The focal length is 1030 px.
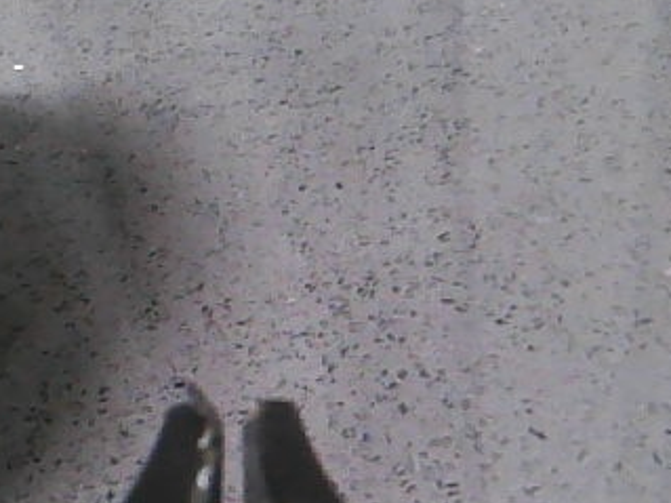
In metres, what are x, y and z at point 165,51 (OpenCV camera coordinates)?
(-0.065, -0.077, 0.389)

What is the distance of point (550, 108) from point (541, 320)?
0.090m

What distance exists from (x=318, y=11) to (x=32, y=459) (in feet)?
0.701

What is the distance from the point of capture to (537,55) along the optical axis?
1.166 feet

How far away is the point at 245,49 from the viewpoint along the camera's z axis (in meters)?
0.382

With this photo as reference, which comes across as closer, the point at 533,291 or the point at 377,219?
the point at 533,291

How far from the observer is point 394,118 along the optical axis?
1.115ft

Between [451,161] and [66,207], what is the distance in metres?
0.123

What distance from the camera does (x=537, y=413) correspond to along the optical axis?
0.250 m

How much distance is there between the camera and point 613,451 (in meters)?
0.241

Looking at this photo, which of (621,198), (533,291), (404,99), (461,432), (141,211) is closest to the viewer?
(461,432)

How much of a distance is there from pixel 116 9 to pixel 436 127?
0.524 feet

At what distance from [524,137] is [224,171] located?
0.094 meters

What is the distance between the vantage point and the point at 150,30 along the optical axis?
0.402 m

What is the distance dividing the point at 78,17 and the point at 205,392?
21.4 centimetres

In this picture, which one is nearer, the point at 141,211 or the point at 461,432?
the point at 461,432

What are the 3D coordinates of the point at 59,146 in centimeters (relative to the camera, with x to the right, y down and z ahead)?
(-9.6, -3.7, 35.2)

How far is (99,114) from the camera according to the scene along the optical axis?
36.3 centimetres

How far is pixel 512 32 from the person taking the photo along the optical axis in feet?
1.208

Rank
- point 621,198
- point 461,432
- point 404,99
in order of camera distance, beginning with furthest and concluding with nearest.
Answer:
1. point 404,99
2. point 621,198
3. point 461,432

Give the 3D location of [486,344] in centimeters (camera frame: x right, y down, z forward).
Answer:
(3.8, 2.3, 26.7)

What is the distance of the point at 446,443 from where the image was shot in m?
0.247
